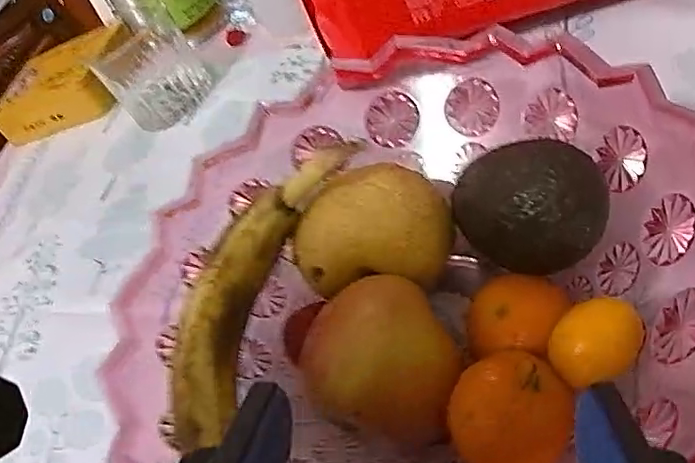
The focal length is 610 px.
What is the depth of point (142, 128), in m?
0.48
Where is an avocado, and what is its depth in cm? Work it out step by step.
Position in the image: (531, 207)
Edges: (474, 251), (594, 160)
Size in pixels = √((594 − 474)² + (251 − 160)²) = 151 px
Actual size ≈ 6.2 cm
Distance = focal length × actual size ÷ size in pixels = 610 × 6.2 ÷ 151 = 25.0 cm
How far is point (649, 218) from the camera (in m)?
0.24
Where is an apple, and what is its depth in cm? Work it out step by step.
Position in the image: (381, 357)
Edges: (361, 429), (405, 278)
Size in pixels = √((405 − 361)² + (429 − 278)²) = 157 px
Actual size ≈ 5.8 cm
Distance = focal length × actual size ÷ size in pixels = 610 × 5.8 ÷ 157 = 22.5 cm
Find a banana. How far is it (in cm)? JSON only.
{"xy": [221, 317], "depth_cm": 24.5}
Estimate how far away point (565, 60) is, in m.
0.27
